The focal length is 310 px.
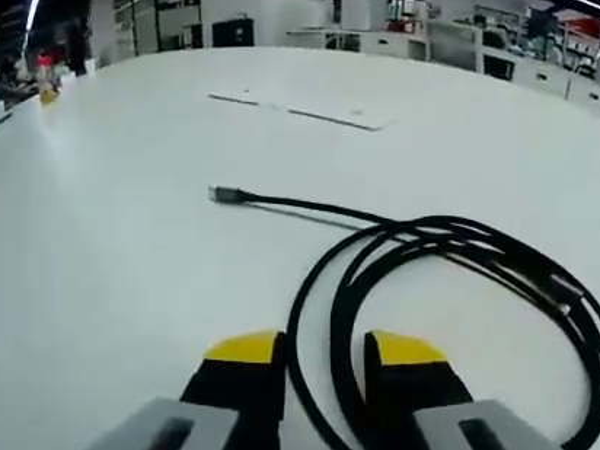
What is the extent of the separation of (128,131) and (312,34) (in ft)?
9.421

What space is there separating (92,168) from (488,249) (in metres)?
0.388

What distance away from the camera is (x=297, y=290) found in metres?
0.160

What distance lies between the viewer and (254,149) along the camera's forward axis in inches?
11.75

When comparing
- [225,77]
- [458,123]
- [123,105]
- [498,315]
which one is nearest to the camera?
[498,315]

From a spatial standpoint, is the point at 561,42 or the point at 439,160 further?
the point at 561,42

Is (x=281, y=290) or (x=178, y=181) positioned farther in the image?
(x=178, y=181)

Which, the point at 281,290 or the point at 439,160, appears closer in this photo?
the point at 281,290

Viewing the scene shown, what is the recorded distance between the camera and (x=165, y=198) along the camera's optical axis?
234 mm

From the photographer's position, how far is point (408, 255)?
16.7cm

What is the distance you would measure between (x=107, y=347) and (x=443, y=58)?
2194mm

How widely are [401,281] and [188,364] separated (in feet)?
0.385

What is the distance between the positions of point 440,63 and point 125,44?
6946mm

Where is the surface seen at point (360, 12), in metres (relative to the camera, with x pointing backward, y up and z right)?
(-2.059, 1.756, 0.474)

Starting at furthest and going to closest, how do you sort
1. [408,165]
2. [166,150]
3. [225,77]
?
[225,77], [166,150], [408,165]

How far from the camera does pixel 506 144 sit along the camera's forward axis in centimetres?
30.1

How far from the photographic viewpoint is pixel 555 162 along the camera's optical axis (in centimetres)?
26.8

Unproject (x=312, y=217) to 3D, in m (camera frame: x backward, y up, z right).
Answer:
(-0.209, 0.005, 0.008)

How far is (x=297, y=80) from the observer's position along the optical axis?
54.1 centimetres

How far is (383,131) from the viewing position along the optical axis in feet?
1.071

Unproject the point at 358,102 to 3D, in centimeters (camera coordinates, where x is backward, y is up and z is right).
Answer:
(-41.5, 17.8, 8.5)

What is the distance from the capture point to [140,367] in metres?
0.122
